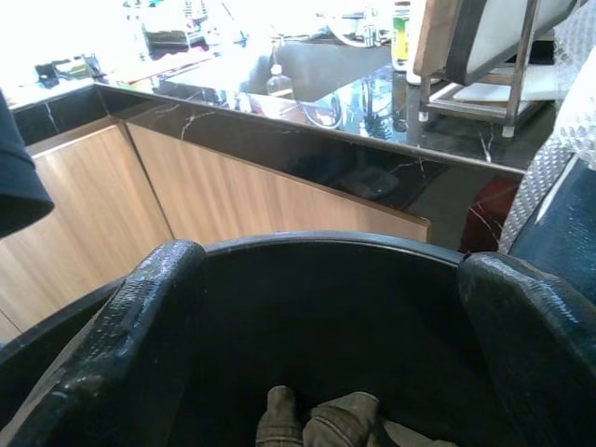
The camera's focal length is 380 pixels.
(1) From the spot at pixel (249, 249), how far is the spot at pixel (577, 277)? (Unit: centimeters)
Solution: About 24.4 centimeters apart.
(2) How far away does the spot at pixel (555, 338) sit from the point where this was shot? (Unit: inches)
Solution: 2.5 inches from the camera.
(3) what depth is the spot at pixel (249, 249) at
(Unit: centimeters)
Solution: Close to 21.3 centimeters.
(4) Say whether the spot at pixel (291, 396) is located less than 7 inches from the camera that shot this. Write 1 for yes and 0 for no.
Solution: 0
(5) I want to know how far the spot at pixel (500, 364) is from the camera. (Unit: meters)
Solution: I'd estimate 0.081 meters.
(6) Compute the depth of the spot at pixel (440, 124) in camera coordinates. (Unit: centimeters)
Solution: I'd say 46.3 centimeters.
